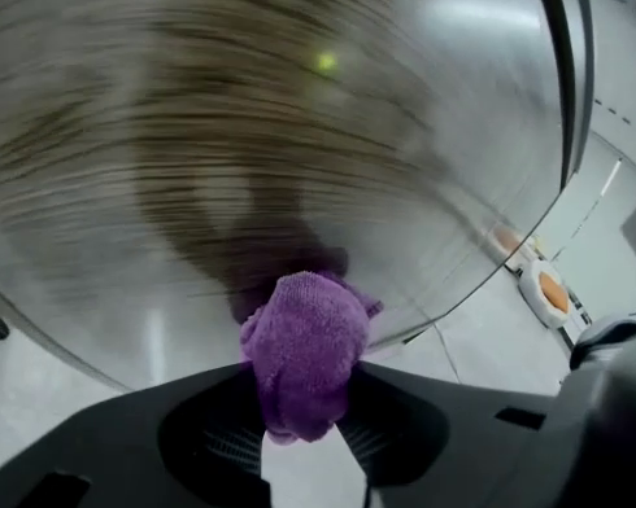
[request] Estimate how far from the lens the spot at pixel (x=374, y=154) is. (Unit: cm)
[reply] 6 cm
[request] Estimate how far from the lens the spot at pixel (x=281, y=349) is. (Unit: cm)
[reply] 7 cm
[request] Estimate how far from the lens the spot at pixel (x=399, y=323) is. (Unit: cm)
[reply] 29 cm
